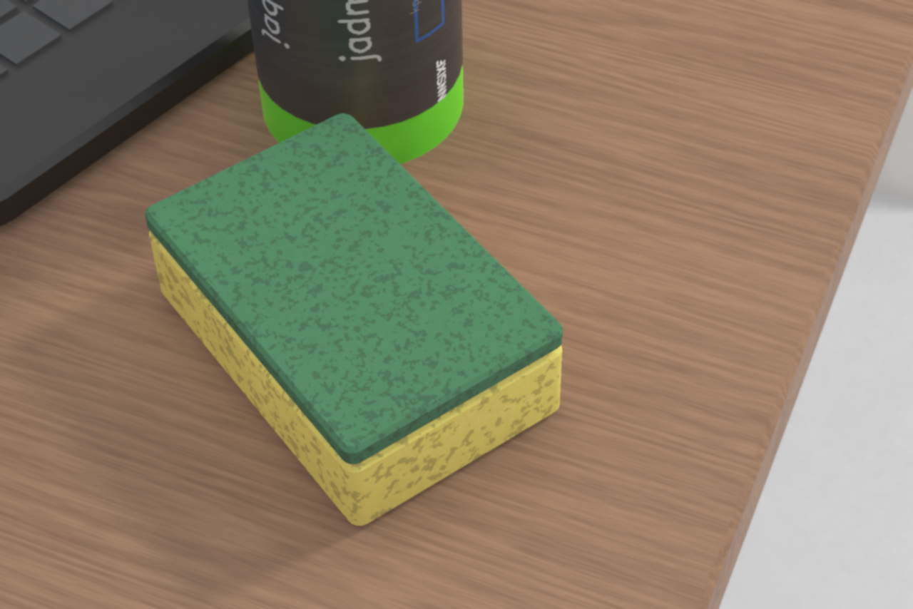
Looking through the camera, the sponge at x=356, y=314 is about 39 cm away.
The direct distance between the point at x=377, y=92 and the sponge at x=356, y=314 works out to 8 cm.
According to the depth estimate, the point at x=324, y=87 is 45 cm from the camera.
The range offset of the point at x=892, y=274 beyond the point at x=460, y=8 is 89 cm.
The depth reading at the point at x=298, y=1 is 43 cm.
